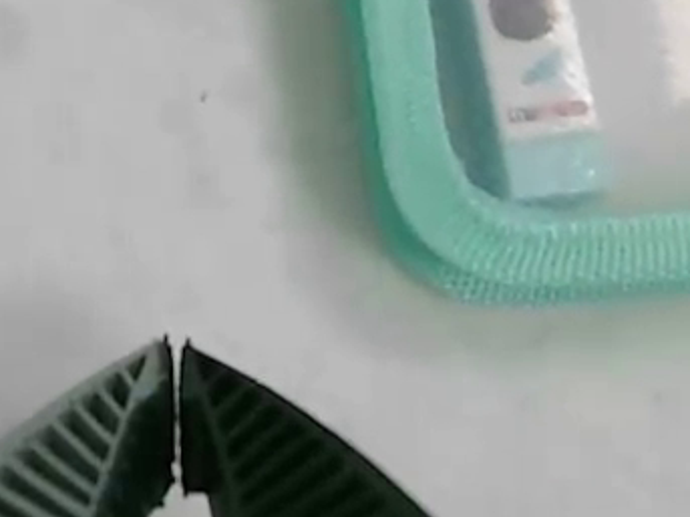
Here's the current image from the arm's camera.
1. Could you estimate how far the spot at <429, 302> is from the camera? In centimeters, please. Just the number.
19.6
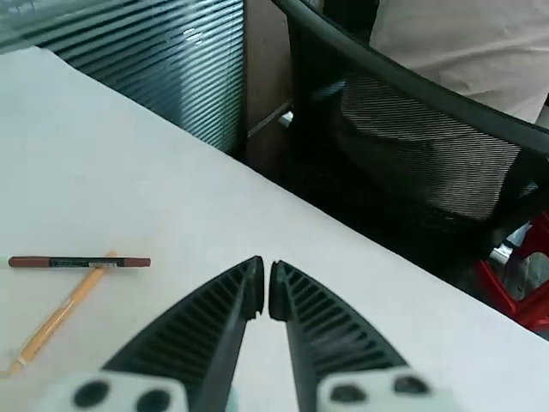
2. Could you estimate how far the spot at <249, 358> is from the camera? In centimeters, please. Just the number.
37.2
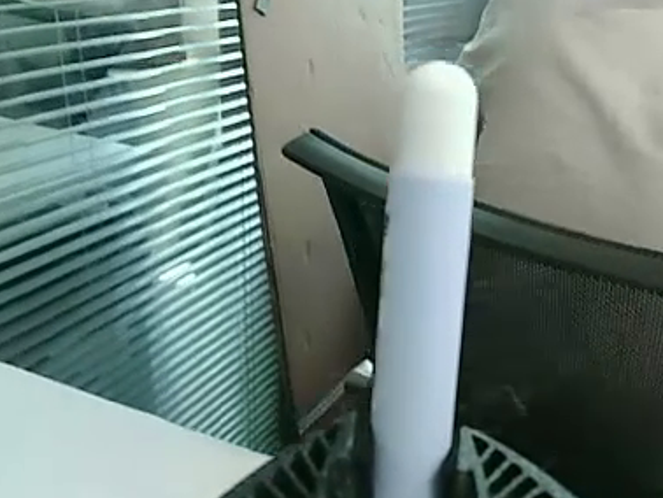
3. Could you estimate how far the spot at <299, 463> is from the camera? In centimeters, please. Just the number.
11.9
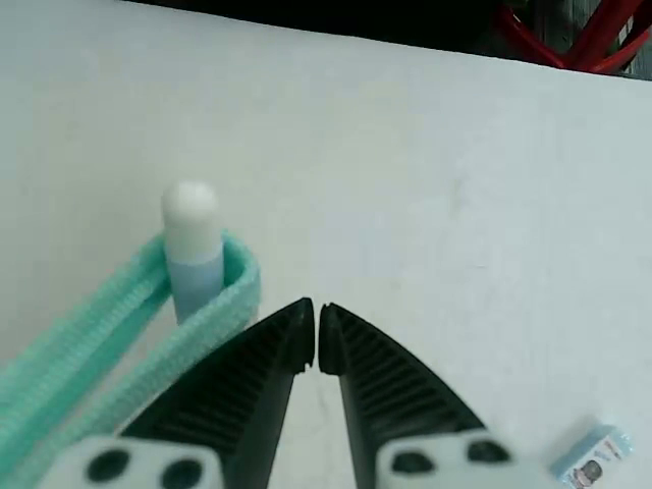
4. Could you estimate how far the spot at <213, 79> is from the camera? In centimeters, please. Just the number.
34.4
